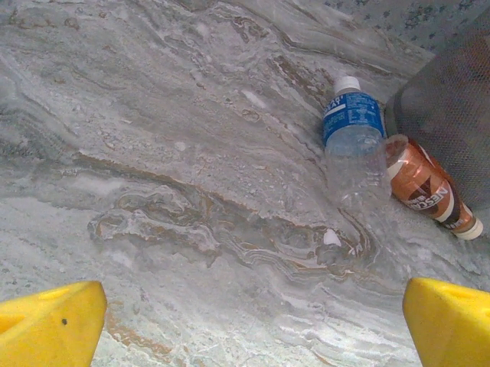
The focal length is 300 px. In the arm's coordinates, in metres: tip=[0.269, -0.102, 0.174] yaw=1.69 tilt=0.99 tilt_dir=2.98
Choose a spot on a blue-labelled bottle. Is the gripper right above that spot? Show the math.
Blue-labelled bottle: pixel (353, 125)
Where the gripper would land: (168, 323)
Gap right in the picture ≈ 0.159 m
Gap up in the picture ≈ 0.190 m
Picture right, in the arm's axes = (cos(yaw), sin(yaw)) = (cos(1.69), sin(1.69)) = (-0.119, 0.993)
Picture up, in the arm's axes = (-sin(yaw), cos(yaw)) = (-0.993, -0.119)
Move = gap right × picture right + gap up × picture up = 0.159 × (-0.119, 0.993) + 0.190 × (-0.993, -0.119) = (-0.208, 0.135) m
Target = tip + move = (0.269, -0.102) + (-0.208, 0.135) = (0.061, 0.033) m
Distance to move = √((-0.208)² + 0.135²) = 0.248 m
Lined up (within 0.02 m)? 0.248 ≥ 0.02, so no
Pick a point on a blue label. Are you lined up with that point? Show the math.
Blue label: pixel (351, 108)
Where the gripper would land: (168, 323)
Gap right in the picture ≈ 0.157 m
Gap up in the picture ≈ 0.212 m
Picture right, in the arm's axes = (cos(yaw), sin(yaw)) = (cos(1.69), sin(1.69)) = (-0.119, 0.993)
Picture up, in the arm's axes = (-sin(yaw), cos(yaw)) = (-0.993, -0.119)
Move = gap right × picture right + gap up × picture up = 0.157 × (-0.119, 0.993) + 0.212 × (-0.993, -0.119) = (-0.229, 0.131) m
Target = tip + move = (0.269, -0.102) + (-0.229, 0.131) = (0.040, 0.029) m
Distance to move = √((-0.229)² + 0.131²) = 0.264 m
Lined up (within 0.02 m)? 0.264 ≥ 0.02, so no
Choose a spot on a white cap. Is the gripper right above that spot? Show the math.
White cap: pixel (347, 82)
Where the gripper would land: (168, 323)
Gap right in the picture ≈ 0.172 m
Gap up in the picture ≈ 0.266 m
Picture right, in the arm's axes = (cos(yaw), sin(yaw)) = (cos(1.69), sin(1.69)) = (-0.119, 0.993)
Picture up, in the arm's axes = (-sin(yaw), cos(yaw)) = (-0.993, -0.119)
Move = gap right × picture right + gap up × picture up = 0.172 × (-0.119, 0.993) + 0.266 × (-0.993, -0.119) = (-0.285, 0.139) m
Target = tip + move = (0.269, -0.102) + (-0.285, 0.139) = (-0.016, 0.037) m
Distance to move = √((-0.285)² + 0.139²) = 0.317 m
Lined up (within 0.02 m)? 0.317 ≥ 0.02, so no
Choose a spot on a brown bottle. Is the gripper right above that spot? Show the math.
Brown bottle: pixel (423, 185)
Where the gripper would land: (168, 323)
Gap right in the picture ≈ 0.250 m
Gap up in the picture ≈ 0.141 m
Picture right, in the arm's axes = (cos(yaw), sin(yaw)) = (cos(1.69), sin(1.69)) = (-0.119, 0.993)
Picture up, in the arm's axes = (-sin(yaw), cos(yaw)) = (-0.993, -0.119)
Move = gap right × picture right + gap up × picture up = 0.250 × (-0.119, 0.993) + 0.141 × (-0.993, -0.119) = (-0.170, 0.231) m
Target = tip + move = (0.269, -0.102) + (-0.170, 0.231) = (0.099, 0.129) m
Distance to move = √((-0.170)² + 0.231²) = 0.287 m
Lined up (within 0.02 m)? 0.287 ≥ 0.02, so no
